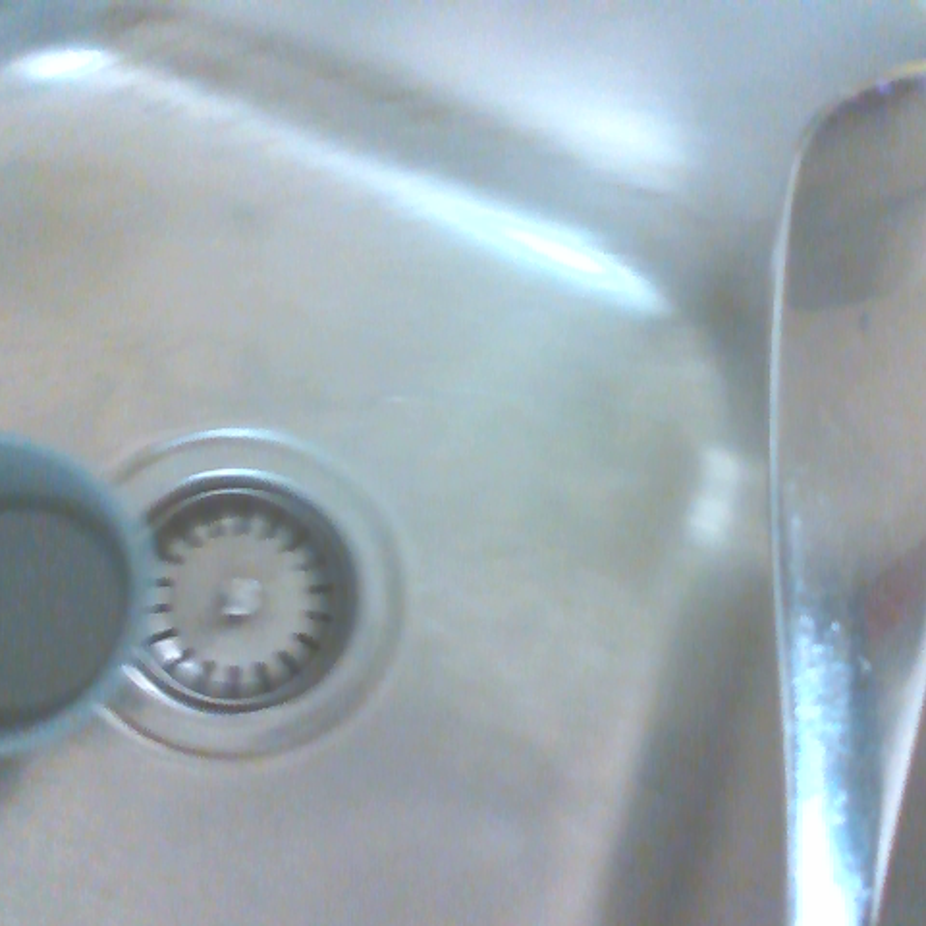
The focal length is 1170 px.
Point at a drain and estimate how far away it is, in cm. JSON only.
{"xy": [276, 608], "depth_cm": 40.9}
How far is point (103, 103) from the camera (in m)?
0.433
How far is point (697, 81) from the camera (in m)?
0.391
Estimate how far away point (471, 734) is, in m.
0.412
